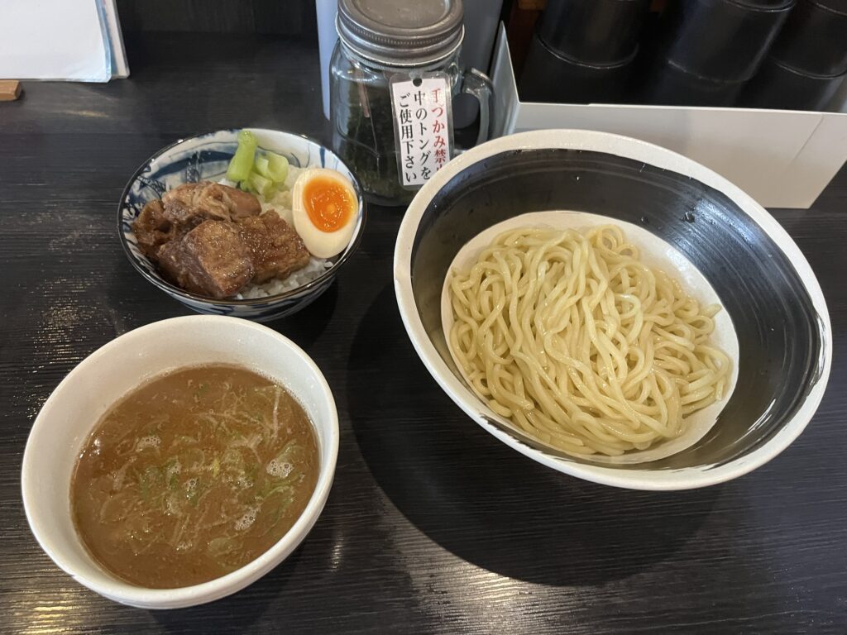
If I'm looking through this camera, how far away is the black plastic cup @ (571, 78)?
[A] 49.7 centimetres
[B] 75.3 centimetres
[A]
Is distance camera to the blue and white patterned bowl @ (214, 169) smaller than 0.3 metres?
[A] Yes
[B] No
[B]
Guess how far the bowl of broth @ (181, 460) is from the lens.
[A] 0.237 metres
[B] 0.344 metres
[B]
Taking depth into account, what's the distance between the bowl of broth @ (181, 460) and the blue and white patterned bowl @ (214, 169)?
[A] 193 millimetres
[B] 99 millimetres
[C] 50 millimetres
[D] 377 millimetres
[A]
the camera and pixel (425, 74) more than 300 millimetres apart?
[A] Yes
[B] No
[A]
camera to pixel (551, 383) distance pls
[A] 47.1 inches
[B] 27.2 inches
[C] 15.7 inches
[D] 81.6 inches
[C]
